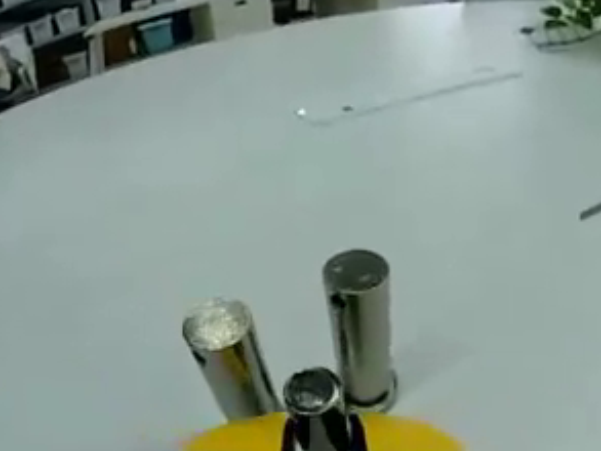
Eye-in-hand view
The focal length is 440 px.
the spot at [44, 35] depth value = 391 centimeters
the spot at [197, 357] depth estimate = 11 centimeters
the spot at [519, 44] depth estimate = 61 centimeters
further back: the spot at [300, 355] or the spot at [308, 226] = the spot at [308, 226]
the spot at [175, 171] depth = 35 centimeters
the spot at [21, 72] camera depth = 323 centimeters
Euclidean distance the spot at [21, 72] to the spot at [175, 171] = 404 centimeters
